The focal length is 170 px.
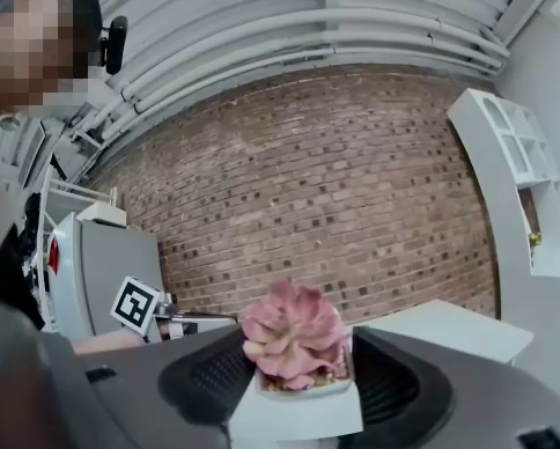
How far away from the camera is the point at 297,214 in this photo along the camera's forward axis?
3.089 ft

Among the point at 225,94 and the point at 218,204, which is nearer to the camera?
the point at 218,204

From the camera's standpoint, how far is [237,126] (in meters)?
1.134

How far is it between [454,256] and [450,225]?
190 millimetres

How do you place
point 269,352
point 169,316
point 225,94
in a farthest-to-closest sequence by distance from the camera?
point 225,94
point 169,316
point 269,352

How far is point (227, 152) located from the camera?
1.109m

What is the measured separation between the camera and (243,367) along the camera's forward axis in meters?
0.075

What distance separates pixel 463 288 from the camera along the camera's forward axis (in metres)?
0.657

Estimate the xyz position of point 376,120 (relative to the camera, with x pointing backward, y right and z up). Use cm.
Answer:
(-94.5, 59.9, 69.0)

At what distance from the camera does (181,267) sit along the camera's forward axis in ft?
3.435

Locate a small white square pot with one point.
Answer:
(308,394)

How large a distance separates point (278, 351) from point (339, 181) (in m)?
0.964

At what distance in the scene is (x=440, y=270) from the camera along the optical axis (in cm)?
71.8

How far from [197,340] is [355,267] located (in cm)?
89.6

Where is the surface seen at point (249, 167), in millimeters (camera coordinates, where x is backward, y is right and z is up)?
(-1053, -190, 348)

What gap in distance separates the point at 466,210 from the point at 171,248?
6.319 ft

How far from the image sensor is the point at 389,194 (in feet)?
2.800

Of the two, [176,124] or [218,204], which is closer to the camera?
[218,204]
